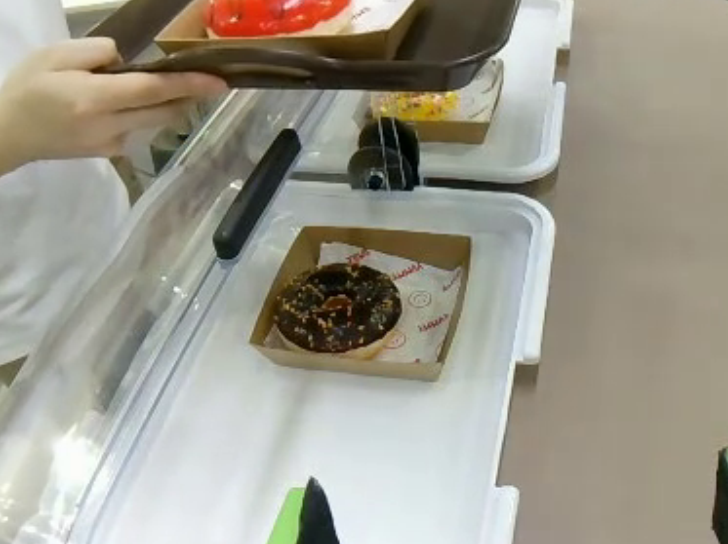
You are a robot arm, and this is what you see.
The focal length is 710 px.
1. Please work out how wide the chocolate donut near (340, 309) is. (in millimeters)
94 millimetres.
